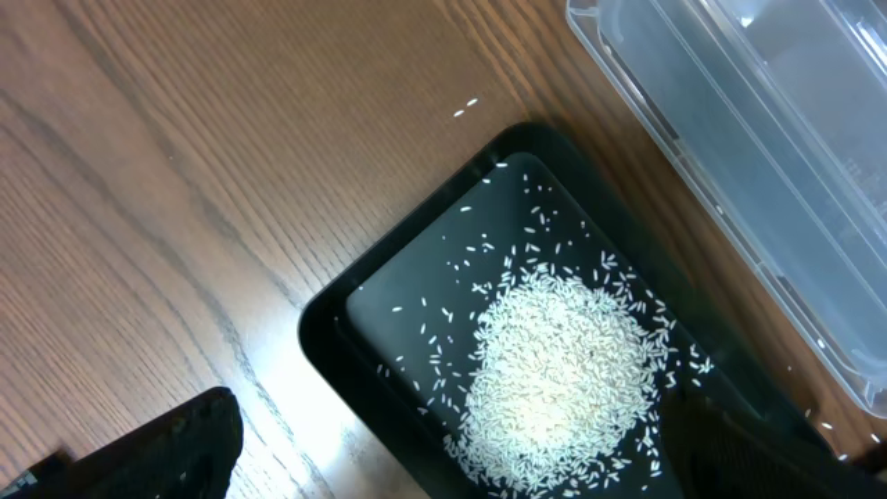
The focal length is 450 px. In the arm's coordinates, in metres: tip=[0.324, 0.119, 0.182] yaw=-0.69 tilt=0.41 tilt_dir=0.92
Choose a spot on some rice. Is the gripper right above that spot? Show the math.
Rice: pixel (563, 368)
Where the gripper would land: (449, 290)
Offset right in the image: about 0.072 m
Offset up in the image: about -0.048 m
Image right, in the arm's axes = (cos(yaw), sin(yaw)) = (cos(-0.69), sin(-0.69)) = (0.771, -0.637)
Image up, in the arm's axes = (-sin(yaw), cos(yaw)) = (0.637, 0.771)
Move = offset right * image right + offset up * image up = 0.072 * (0.771, -0.637) + (-0.048) * (0.637, 0.771) = (0.025, -0.083) m
New position = tip + move = (0.324, 0.119) + (0.025, -0.083) = (0.349, 0.036) m
Distance to move = sqrt(0.025^2 + (-0.083)^2) = 0.087 m
Lined up (within 0.02 m)? 0.087 >= 0.02, so no
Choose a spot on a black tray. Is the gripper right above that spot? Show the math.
Black tray: pixel (322, 340)
Where the gripper would land: (449, 290)
Offset right in the image: about -0.080 m
Offset up in the image: about -0.034 m
Image right, in the arm's axes = (cos(yaw), sin(yaw)) = (cos(-0.69), sin(-0.69)) = (0.771, -0.637)
Image up, in the arm's axes = (-sin(yaw), cos(yaw)) = (0.637, 0.771)
Move = offset right * image right + offset up * image up = -0.080 * (0.771, -0.637) + (-0.034) * (0.637, 0.771) = (-0.083, 0.025) m
New position = tip + move = (0.324, 0.119) + (-0.083, 0.025) = (0.241, 0.144) m
Distance to move = sqrt((-0.083)^2 + 0.025^2) = 0.087 m
Lined up (within 0.02 m)? 0.087 >= 0.02, so no
